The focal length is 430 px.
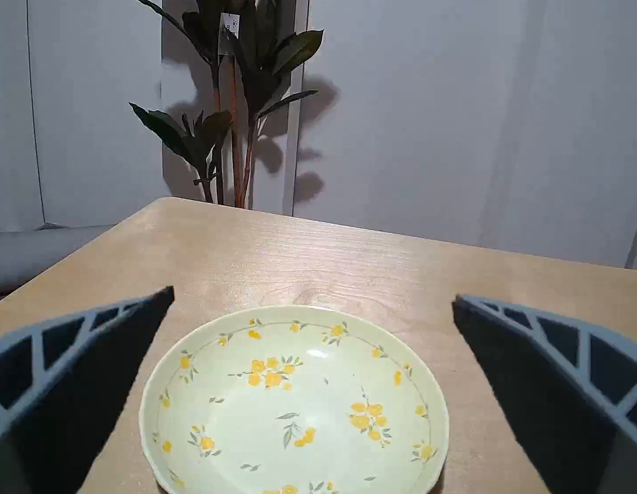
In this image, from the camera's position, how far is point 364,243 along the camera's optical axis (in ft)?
1.724

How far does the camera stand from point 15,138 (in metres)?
1.797

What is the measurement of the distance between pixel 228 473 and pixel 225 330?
0.335 feet

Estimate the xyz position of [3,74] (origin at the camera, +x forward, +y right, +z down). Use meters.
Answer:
(1.632, -1.375, -0.712)

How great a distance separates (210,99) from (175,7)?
36.8 cm

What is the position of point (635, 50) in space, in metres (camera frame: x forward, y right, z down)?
(1.183, 1.022, -0.603)

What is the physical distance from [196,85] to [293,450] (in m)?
1.470

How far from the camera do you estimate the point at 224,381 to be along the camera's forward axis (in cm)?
30.4

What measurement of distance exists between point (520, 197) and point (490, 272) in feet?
3.673

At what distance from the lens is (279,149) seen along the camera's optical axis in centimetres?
154.0

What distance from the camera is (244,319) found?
331 mm

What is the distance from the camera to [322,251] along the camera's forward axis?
1.645 ft

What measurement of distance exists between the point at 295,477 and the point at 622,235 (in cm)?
164.3

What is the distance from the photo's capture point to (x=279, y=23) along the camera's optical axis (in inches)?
51.83

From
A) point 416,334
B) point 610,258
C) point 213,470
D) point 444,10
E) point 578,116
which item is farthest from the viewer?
point 610,258

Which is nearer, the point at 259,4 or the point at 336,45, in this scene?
the point at 259,4

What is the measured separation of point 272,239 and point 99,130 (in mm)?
1695

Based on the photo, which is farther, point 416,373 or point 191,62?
point 191,62

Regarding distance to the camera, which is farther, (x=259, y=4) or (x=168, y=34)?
(x=168, y=34)

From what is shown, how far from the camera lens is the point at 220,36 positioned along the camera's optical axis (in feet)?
3.970

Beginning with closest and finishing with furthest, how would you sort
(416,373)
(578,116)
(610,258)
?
(416,373)
(578,116)
(610,258)

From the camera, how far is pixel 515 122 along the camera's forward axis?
142.3cm

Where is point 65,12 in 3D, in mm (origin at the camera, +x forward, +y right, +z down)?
(1623, -1107, -984)
